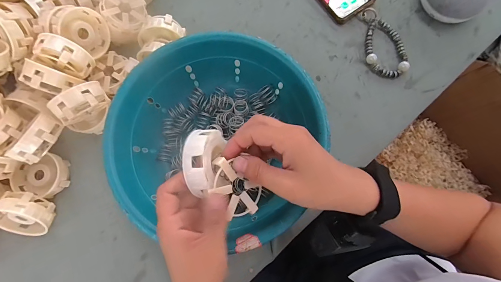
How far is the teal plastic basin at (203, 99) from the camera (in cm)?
34.1
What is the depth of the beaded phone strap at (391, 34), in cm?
40.3
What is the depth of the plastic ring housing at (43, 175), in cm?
35.9
